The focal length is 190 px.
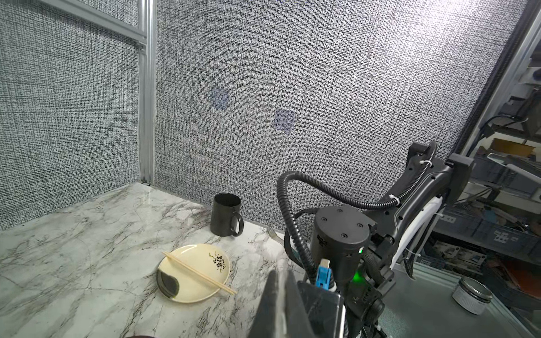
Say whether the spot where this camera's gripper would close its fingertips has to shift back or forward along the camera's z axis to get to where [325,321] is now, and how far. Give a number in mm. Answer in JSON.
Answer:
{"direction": "back", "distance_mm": 33}

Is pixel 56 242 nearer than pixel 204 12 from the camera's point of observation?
Yes

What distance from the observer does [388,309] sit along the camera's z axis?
46.1cm

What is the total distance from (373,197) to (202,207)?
0.573 meters

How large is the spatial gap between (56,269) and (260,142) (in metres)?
0.539

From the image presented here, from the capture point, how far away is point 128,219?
515 mm

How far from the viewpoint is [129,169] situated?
0.690 m

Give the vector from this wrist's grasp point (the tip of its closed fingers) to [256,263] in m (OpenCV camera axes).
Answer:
(-0.051, 0.171, 0.395)

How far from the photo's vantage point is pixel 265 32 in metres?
0.563

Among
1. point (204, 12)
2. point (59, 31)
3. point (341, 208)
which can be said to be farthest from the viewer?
point (204, 12)

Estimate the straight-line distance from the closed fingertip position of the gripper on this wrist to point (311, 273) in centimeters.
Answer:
6.7

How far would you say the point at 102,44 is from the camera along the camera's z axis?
527 mm

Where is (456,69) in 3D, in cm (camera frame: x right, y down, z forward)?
(47.2, -25.4, 49.5)

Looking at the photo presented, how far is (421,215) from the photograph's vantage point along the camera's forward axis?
1.100 ft

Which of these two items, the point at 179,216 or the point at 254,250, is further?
the point at 179,216

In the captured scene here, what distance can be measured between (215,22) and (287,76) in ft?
0.901

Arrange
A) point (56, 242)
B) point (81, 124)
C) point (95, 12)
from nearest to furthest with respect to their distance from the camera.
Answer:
point (56, 242), point (95, 12), point (81, 124)

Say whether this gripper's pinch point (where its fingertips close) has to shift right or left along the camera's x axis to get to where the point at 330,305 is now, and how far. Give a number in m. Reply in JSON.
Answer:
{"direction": "right", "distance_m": 0.029}

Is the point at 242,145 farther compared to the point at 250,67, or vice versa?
the point at 242,145

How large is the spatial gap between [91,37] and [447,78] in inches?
37.43

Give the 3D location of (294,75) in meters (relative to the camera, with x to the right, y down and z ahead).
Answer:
(0.055, -0.276, 0.576)

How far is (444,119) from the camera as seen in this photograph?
0.528 m

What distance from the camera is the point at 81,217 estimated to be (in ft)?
1.588

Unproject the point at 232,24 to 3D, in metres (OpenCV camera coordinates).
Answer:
(-0.134, -0.420, 0.575)

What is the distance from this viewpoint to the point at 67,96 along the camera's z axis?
0.483 metres

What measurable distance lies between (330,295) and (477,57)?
693mm

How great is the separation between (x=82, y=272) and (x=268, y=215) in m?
0.492
